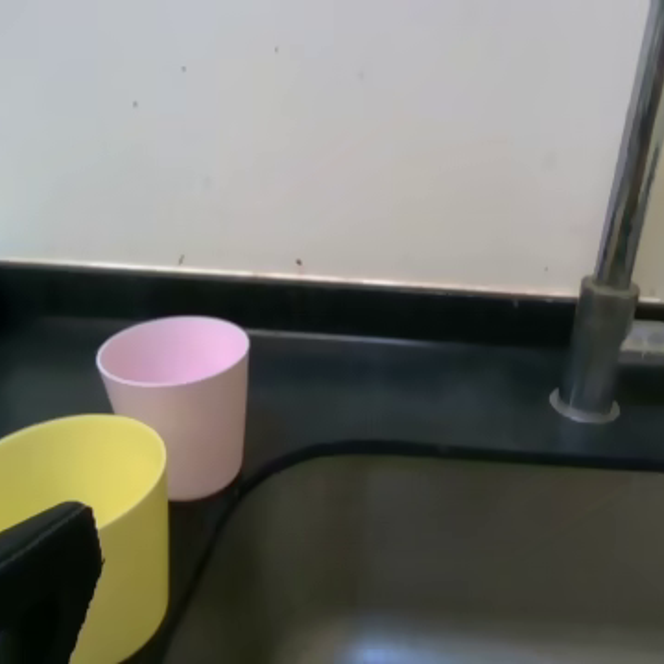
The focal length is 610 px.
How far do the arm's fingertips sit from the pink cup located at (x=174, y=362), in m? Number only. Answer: 0.272
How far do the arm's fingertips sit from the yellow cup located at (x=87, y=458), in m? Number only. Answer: 0.214
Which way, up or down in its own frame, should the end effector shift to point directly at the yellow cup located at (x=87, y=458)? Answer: down
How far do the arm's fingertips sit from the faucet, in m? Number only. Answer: 0.333
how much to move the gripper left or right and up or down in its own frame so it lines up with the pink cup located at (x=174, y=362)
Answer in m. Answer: 0.126 left, 0.097 down
